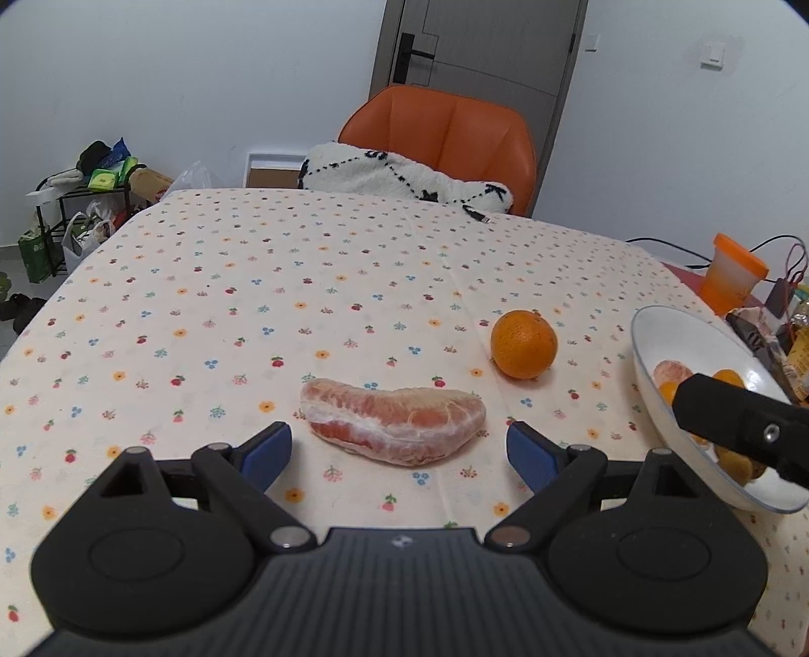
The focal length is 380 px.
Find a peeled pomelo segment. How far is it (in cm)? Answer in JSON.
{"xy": [395, 422], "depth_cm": 15.5}
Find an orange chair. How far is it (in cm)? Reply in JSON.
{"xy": [450, 137], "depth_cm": 82.4}
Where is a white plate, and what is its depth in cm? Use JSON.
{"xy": [708, 349], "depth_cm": 25.3}
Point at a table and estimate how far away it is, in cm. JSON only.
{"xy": [354, 263], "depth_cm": 29.8}
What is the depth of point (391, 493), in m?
0.148
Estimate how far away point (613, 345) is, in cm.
27.0
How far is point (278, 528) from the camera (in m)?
0.062
